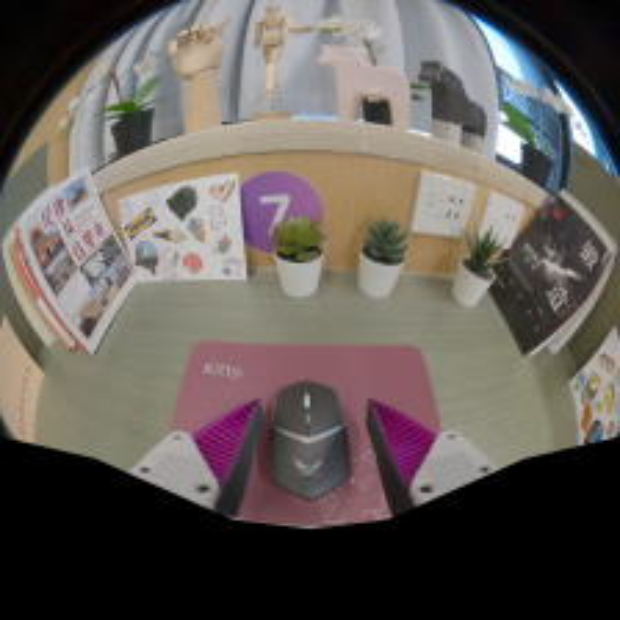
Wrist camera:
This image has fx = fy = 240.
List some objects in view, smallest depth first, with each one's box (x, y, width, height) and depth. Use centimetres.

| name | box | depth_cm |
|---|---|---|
| black computer mouse | [268, 382, 84, 119] | 15.0 |
| pink mouse pad | [169, 343, 271, 183] | 23.0 |
| white wall socket | [410, 172, 66, 66] | 26.3 |
| small potted succulent | [451, 227, 56, 80] | 27.0 |
| small potted succulent | [274, 216, 50, 83] | 27.2 |
| small potted succulent | [357, 219, 50, 80] | 27.5 |
| purple round sign | [241, 172, 83, 80] | 28.0 |
| magazine | [119, 174, 127, 108] | 29.3 |

